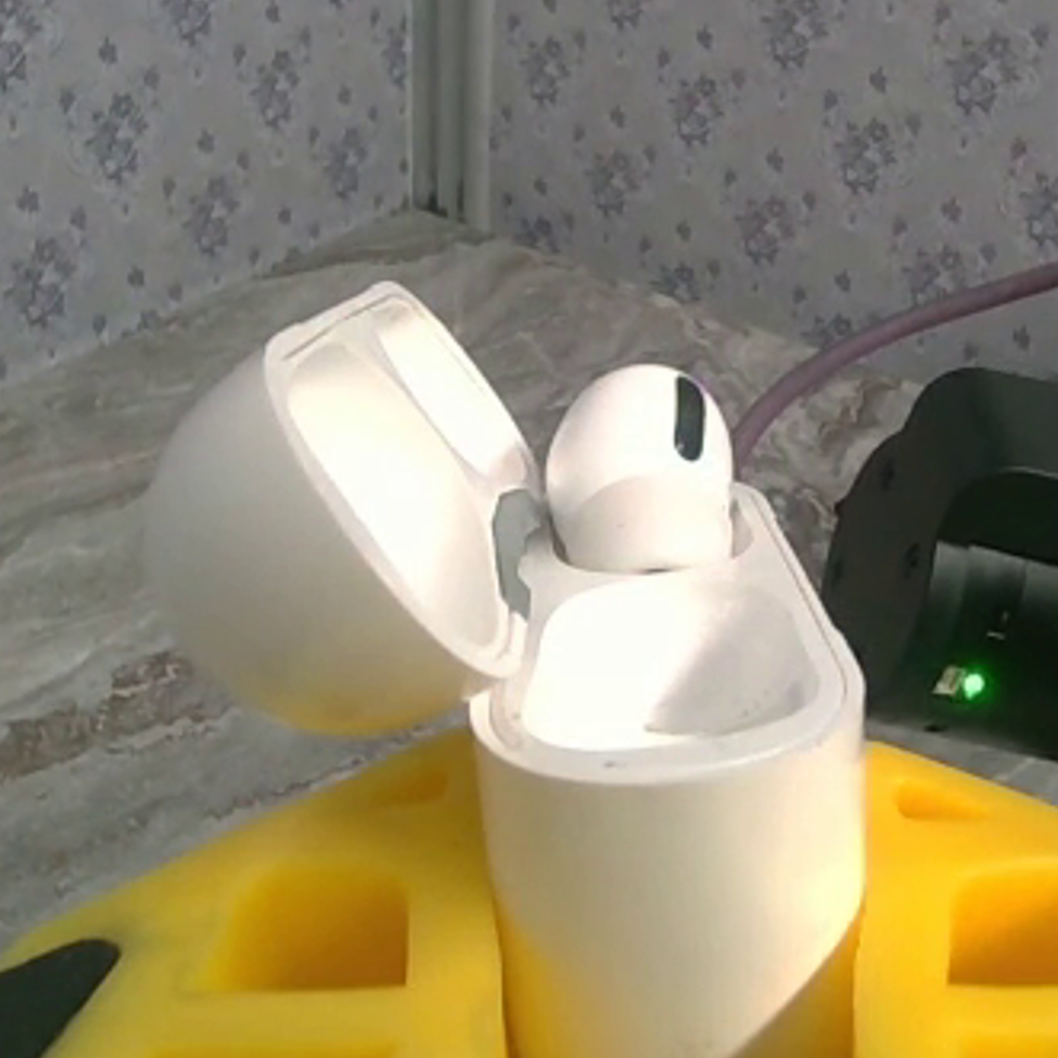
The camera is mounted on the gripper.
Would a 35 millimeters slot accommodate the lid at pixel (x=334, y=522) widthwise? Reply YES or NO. YES
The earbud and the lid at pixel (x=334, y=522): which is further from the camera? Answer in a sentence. The earbud is the more distant one.
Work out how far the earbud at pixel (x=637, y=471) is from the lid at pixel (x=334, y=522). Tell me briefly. Looks like 36 millimeters.
